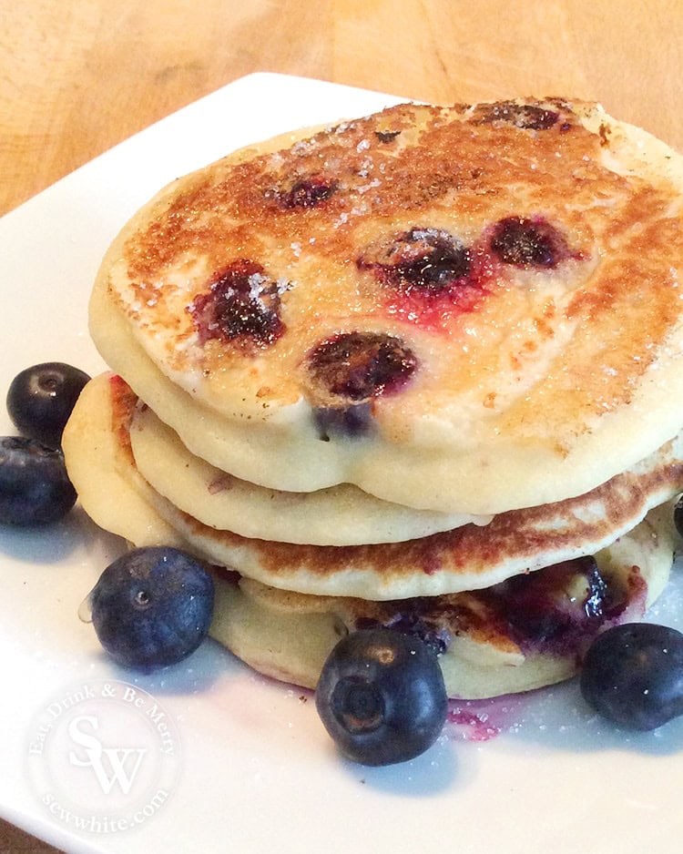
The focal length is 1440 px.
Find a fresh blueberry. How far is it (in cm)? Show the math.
Location: (382, 696)
Opposite edges: (366, 630), (397, 761)
Size in pixels = sqrt((397 - 366)^2 + (761 - 630)^2) = 135 px
Physical size: about 1.6 cm
Depth = focal length * physical size / size in pixels = 1440 * 1.6 / 135 = 17.1 cm
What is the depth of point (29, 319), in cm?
24.1
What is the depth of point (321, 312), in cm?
18.3
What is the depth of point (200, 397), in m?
0.178
